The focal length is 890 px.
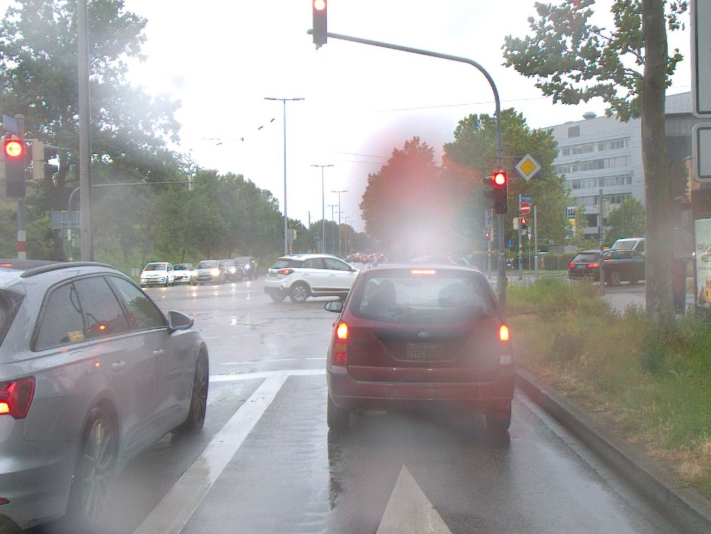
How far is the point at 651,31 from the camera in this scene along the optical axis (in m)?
7.99

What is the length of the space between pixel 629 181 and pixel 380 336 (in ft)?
9.32

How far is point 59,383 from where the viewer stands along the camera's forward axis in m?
4.43

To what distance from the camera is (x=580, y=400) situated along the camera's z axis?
28.8ft

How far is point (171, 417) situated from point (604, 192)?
4.36m

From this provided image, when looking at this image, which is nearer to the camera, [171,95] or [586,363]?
[586,363]

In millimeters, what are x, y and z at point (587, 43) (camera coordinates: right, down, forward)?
(2149, -1975, 8093)

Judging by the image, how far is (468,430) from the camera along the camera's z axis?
727 cm

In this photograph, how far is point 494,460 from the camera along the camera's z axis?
718 cm

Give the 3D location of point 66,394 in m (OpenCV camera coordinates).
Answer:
(-1.45, 0.61, 4.52)

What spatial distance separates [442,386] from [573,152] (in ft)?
8.53

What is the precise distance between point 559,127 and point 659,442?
299cm

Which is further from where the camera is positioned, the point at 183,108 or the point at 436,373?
the point at 183,108

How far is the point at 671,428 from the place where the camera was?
710 centimetres

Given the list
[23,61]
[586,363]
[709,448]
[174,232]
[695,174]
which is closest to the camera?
[709,448]

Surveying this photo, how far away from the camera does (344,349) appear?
737 centimetres

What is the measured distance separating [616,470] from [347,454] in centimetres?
262

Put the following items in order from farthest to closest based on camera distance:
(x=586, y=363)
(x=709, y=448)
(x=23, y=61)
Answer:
(x=23, y=61) → (x=586, y=363) → (x=709, y=448)

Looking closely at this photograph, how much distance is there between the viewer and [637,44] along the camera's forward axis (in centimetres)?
802

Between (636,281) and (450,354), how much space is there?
2.13 meters

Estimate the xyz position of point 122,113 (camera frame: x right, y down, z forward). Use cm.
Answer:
(-1810, -1135, 6975)

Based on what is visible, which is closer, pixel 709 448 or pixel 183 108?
pixel 709 448

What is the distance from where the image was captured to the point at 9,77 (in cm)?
6563
